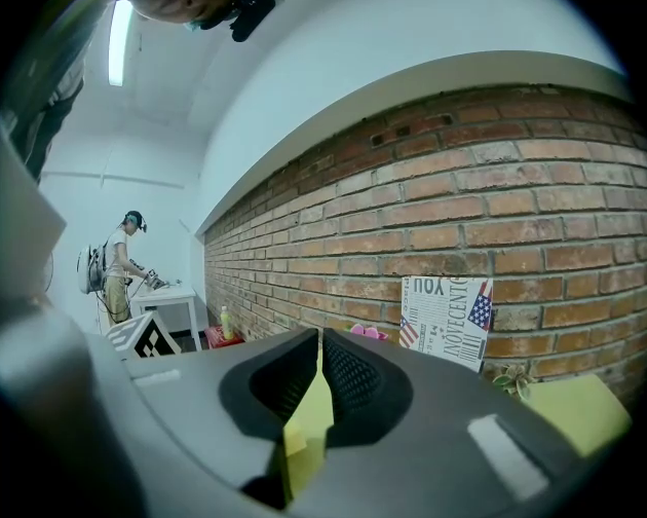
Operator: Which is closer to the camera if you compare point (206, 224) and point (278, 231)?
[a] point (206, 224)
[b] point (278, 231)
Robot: b
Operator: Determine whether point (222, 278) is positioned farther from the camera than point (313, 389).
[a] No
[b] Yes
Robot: b
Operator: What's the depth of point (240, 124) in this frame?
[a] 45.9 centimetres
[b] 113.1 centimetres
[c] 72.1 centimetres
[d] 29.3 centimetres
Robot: c
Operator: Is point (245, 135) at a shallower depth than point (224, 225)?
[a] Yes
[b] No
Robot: a
